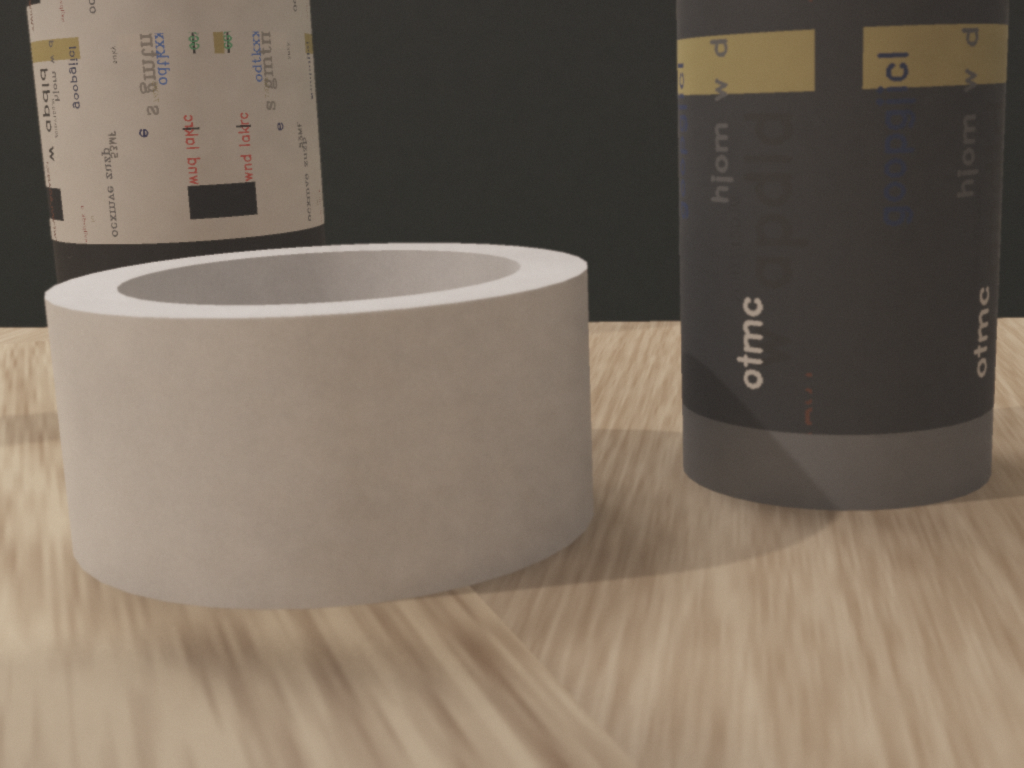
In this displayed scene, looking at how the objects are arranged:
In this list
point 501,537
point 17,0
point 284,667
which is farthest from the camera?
point 17,0

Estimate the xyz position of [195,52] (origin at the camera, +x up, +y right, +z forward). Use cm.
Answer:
(9.8, -9.3, 40.3)

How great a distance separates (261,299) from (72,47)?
15.6cm

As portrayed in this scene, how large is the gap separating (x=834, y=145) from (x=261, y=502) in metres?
0.120

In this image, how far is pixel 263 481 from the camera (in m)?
0.218

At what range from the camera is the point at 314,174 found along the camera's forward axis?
443 millimetres

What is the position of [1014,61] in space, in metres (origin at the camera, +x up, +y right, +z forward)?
(0.165, 0.257, 0.699)

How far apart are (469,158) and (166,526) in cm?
55.4

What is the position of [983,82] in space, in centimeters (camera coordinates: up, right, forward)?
(5.6, 8.7, 25.3)

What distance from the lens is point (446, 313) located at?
0.219 meters

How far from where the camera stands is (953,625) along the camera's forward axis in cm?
20.6

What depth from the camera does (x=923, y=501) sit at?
10.36 inches

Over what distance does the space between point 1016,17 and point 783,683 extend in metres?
0.597

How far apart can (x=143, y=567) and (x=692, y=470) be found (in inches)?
4.53

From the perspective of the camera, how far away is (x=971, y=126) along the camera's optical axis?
0.253 m

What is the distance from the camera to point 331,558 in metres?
0.220

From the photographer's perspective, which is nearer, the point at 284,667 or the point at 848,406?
the point at 284,667

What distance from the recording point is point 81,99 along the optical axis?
407 millimetres

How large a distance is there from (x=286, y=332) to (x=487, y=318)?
0.033m

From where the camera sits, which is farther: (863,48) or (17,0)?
(17,0)

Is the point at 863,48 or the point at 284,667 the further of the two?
the point at 863,48

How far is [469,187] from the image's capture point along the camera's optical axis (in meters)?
0.760

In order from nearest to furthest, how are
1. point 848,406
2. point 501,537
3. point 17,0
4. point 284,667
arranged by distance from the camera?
point 284,667 < point 501,537 < point 848,406 < point 17,0
